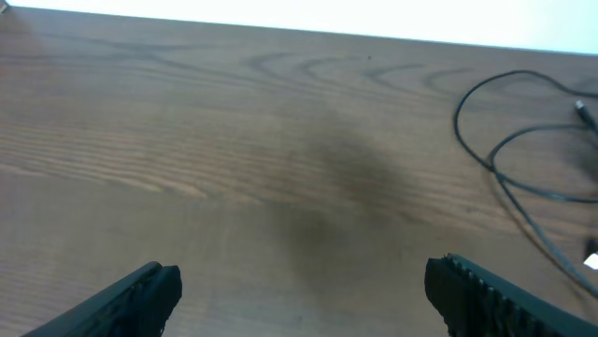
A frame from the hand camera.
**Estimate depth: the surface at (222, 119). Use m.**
0.451

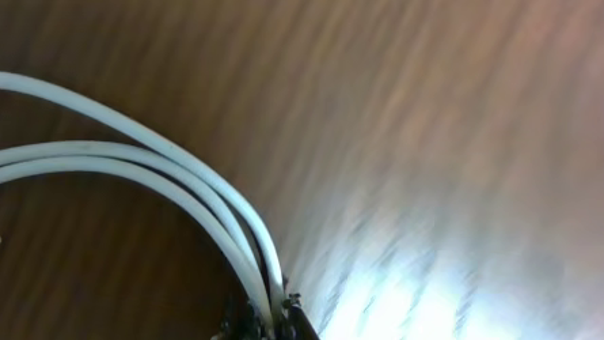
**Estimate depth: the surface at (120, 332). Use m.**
0.087

